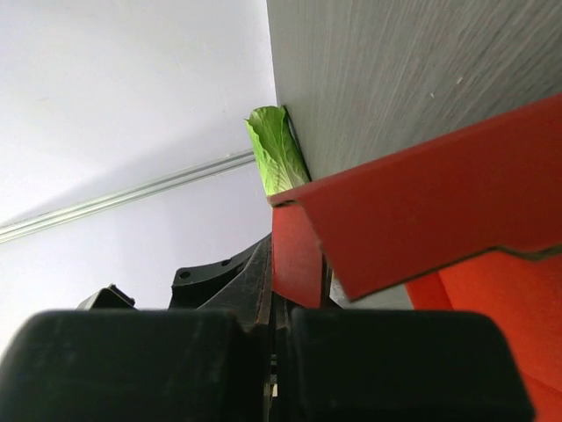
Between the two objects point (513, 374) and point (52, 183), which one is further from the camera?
point (52, 183)

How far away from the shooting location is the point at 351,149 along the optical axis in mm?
303

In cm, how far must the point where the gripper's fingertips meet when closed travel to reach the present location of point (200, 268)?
11.9

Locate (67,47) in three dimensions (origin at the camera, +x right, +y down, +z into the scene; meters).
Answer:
(-0.292, -0.222, 0.462)

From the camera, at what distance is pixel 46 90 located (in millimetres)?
519

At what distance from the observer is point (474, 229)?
0.214 feet

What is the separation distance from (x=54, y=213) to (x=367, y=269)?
1002 mm

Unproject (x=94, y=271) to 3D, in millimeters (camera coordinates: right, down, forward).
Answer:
(-479, 154, 869)

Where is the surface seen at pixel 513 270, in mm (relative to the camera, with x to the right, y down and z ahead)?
(88, 23, 129)

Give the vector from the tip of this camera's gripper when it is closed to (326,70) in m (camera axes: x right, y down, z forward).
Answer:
(0.041, -0.141, 0.151)

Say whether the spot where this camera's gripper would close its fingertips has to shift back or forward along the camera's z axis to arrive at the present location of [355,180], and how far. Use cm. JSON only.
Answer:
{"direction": "back", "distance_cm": 7.6}

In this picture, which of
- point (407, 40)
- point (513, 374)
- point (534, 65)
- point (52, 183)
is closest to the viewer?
point (513, 374)

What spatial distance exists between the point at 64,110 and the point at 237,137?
361 millimetres

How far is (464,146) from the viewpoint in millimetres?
76

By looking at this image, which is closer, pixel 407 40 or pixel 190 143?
pixel 407 40

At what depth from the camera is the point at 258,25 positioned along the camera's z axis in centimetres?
53.0

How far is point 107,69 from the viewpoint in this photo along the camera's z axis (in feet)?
1.70

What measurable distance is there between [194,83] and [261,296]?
23.30 inches

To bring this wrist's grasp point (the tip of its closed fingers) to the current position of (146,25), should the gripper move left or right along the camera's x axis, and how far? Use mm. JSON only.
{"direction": "left", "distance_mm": 185}

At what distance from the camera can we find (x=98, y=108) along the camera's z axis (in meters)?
0.59

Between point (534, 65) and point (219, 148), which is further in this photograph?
point (219, 148)

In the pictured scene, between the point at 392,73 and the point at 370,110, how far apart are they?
49mm

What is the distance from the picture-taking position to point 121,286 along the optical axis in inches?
34.01

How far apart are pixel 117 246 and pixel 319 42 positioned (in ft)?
2.56

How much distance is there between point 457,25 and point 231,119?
65.4 cm

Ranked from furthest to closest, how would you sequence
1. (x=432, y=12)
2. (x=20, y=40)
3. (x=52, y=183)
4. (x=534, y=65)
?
(x=52, y=183), (x=20, y=40), (x=432, y=12), (x=534, y=65)

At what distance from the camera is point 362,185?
73 millimetres
